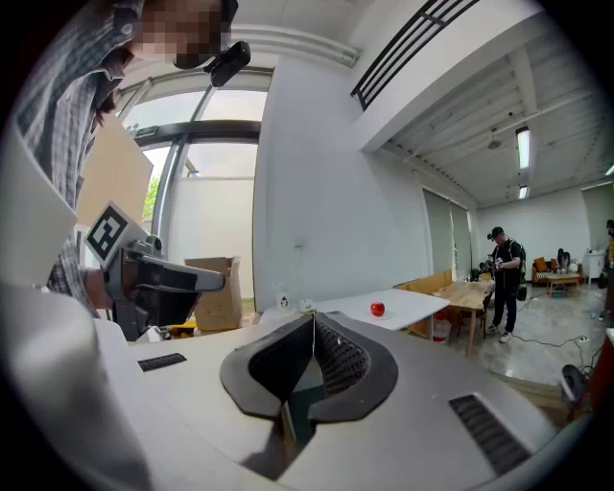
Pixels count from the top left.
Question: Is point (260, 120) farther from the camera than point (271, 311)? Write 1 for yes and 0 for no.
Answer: 1

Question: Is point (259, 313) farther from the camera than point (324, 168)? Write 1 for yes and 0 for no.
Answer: 0

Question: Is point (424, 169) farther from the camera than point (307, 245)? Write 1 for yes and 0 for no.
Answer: 1

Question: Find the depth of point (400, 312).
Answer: about 0.74 metres

